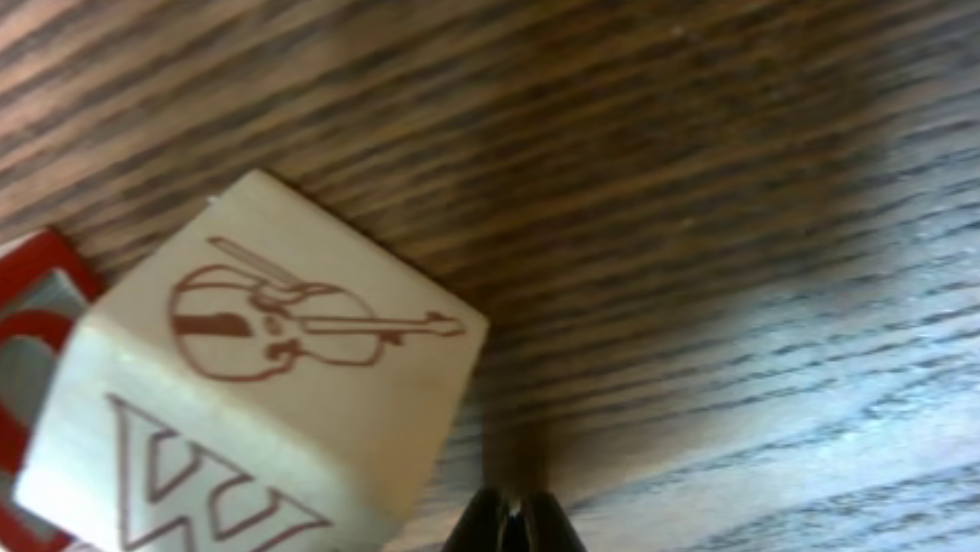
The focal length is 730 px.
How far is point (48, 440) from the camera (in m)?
0.062
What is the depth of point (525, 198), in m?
0.075
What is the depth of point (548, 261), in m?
0.079
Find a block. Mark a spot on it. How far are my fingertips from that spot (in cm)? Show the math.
Where the fingertips would meet: at (510, 529), depth ≈ 9.5 cm
Block: at (261, 380), depth ≈ 5.9 cm
Forward = object depth - fingertip depth = 5.9 - 9.5 = -3.6 cm
Right of the fingertips ≈ -2.0 cm
Down from the fingertips ≈ -2.5 cm
Distance = √(forward² + right² + down²) = √((-3.6)² + (-2.0)² + (-2.5)²) = 4.8 cm
